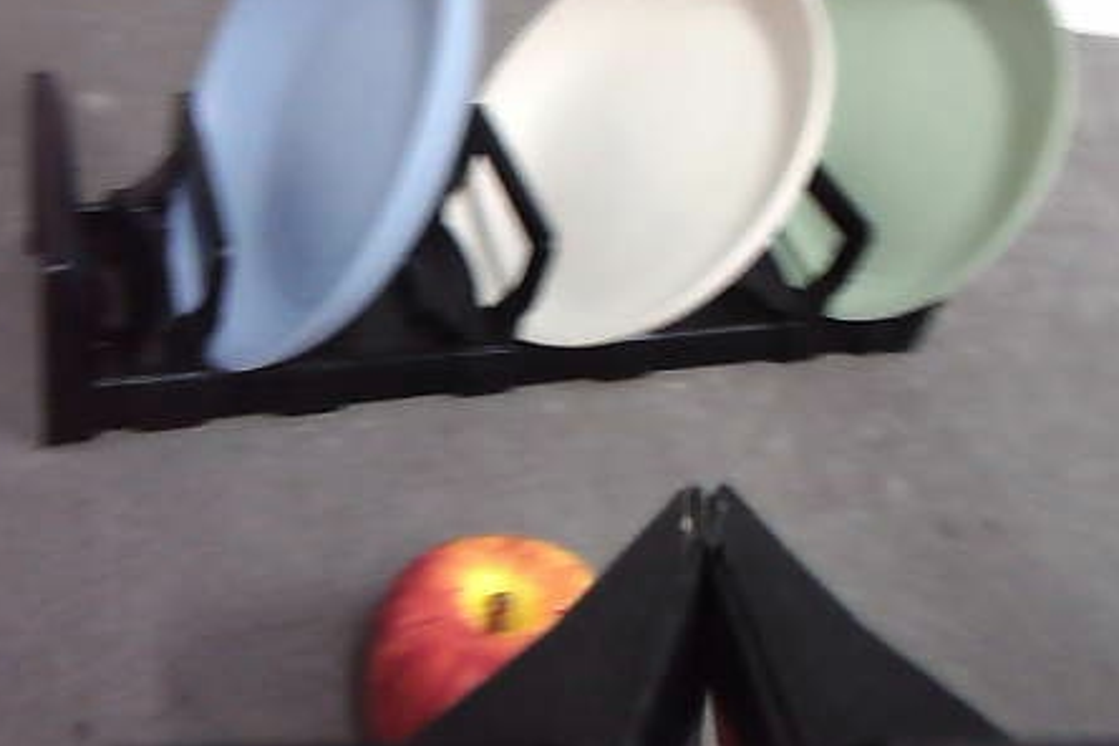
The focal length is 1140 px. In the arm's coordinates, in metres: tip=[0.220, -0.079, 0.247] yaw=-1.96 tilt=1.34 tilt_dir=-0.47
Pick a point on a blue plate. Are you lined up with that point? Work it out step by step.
Blue plate: at (336, 79)
Spot straight below the gripper: below the picture
Error right in the picture ≈ -0.114 m
Error up in the picture ≈ 0.341 m
Picture right, in the arm's axes = (cos(yaw), sin(yaw)) = (cos(-1.96), sin(-1.96)) = (-0.379, -0.925)
Picture up, in the arm's axes = (-sin(yaw), cos(yaw)) = (0.925, -0.379)
Move = error right × picture right + error up × picture up = -0.114 × (-0.379, -0.925) + 0.341 × (0.925, -0.379) = (0.359, -0.024) m
Goal = tip + move = (0.220, -0.079) + (0.359, -0.024) = (0.579, -0.103) m
Distance to move = √(0.359² + (-0.024)²) = 0.360 m
Lined up (within 0.02 m)? 0.360 ≥ 0.02, so no
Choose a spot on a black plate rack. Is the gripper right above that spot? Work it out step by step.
Black plate rack: at (122, 356)
Spot straight below the gripper: below the picture
Error right in the picture ≈ -0.155 m
Error up in the picture ≈ 0.238 m
Picture right, in the arm's axes = (cos(yaw), sin(yaw)) = (cos(-1.96), sin(-1.96)) = (-0.379, -0.925)
Picture up, in the arm's axes = (-sin(yaw), cos(yaw)) = (0.925, -0.379)
Move = error right × picture right + error up × picture up = -0.155 × (-0.379, -0.925) + 0.238 × (0.925, -0.379) = (0.279, 0.053) m
Goal = tip + move = (0.220, -0.079) + (0.279, 0.053) = (0.499, -0.026) m
Distance to move = √(0.279² + 0.053²) = 0.284 m
Lined up (within 0.02 m)? 0.284 ≥ 0.02, so no
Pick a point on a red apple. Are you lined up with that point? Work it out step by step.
Red apple: at (475, 601)
Spot straight below the gripper: below the picture
Error right in the picture ≈ -0.015 m
Error up in the picture ≈ 0.129 m
Picture right, in the arm's axes = (cos(yaw), sin(yaw)) = (cos(-1.96), sin(-1.96)) = (-0.379, -0.925)
Picture up, in the arm's axes = (-sin(yaw), cos(yaw)) = (0.925, -0.379)
Move = error right × picture right + error up × picture up = -0.015 × (-0.379, -0.925) + 0.129 × (0.925, -0.379) = (0.125, -0.035) m
Goal = tip + move = (0.220, -0.079) + (0.125, -0.035) = (0.345, -0.114) m
Distance to move = √(0.125² + (-0.035)²) = 0.130 m
Lined up (within 0.02 m)? 0.130 ≥ 0.02, so no
